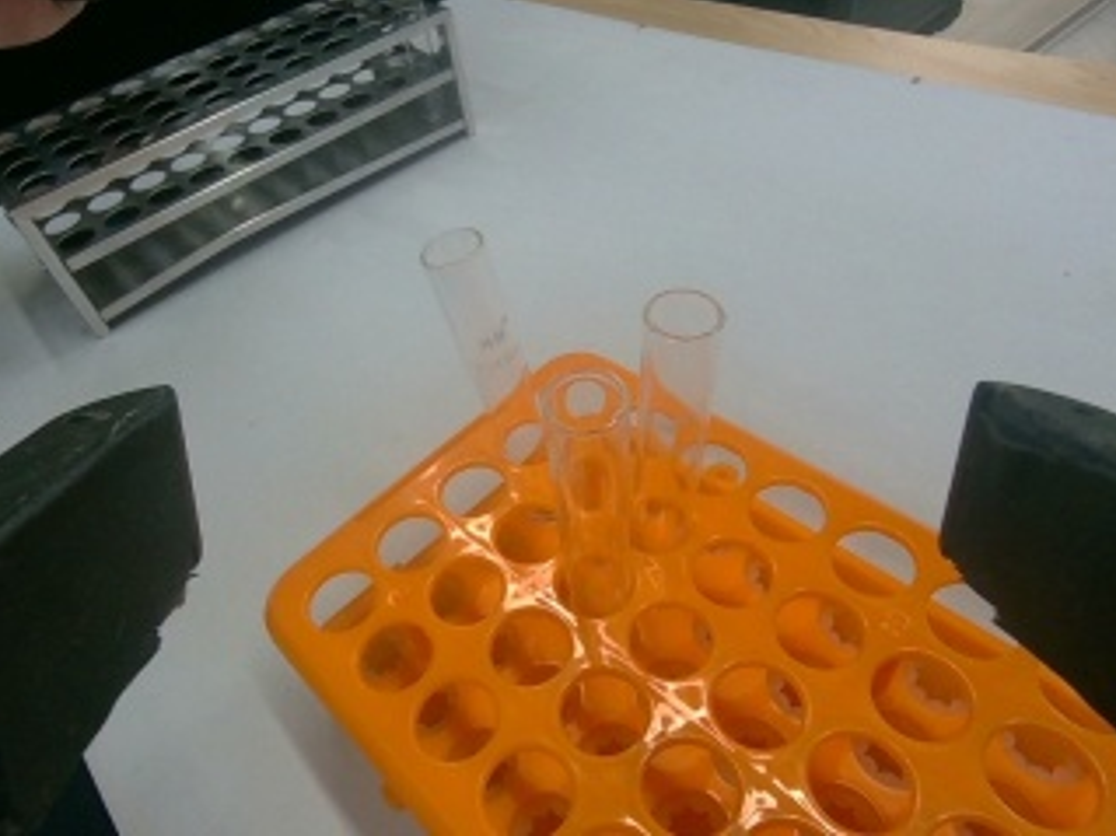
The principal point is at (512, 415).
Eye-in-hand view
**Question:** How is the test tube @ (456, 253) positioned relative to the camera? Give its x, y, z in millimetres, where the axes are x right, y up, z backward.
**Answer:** (-13, 36, -169)

